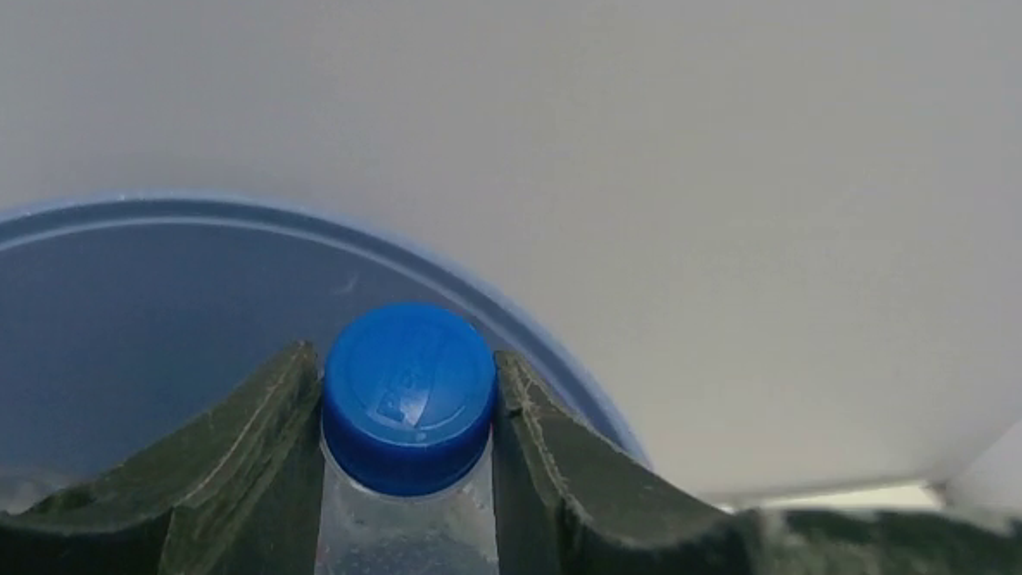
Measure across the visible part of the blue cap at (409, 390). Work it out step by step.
Actual size ≈ 3.1 cm
Opposite edges: (409, 304), (409, 494)
Size in the image = 494 - 304 = 190 px
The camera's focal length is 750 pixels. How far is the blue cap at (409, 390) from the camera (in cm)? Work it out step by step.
Depth = focal length * actual size / size in the image = 750 * 3.1 / 190 = 12.2 cm
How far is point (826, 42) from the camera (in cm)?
32.0
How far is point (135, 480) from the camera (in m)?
0.08
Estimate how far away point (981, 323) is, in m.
0.53
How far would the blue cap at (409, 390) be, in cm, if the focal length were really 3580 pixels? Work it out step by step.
Depth = focal length * actual size / size in the image = 3580 * 3.1 / 190 = 58.4 cm
